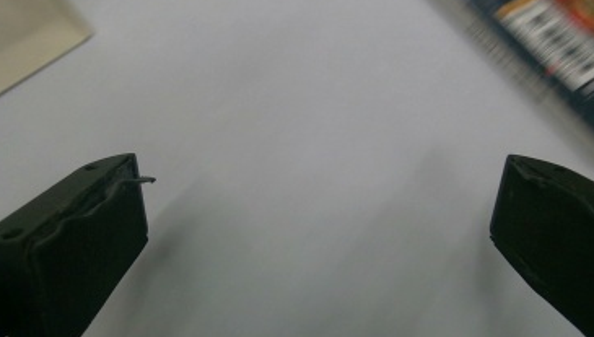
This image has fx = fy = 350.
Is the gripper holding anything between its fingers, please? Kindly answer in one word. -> No
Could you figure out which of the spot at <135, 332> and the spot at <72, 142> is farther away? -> the spot at <72, 142>
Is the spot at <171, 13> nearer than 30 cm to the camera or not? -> yes
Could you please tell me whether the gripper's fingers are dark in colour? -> Yes, both gripper fingers are black.
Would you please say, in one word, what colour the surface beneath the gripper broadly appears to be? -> Grey
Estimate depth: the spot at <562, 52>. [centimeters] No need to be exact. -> 13 cm
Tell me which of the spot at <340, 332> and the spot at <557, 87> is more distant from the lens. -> the spot at <557, 87>
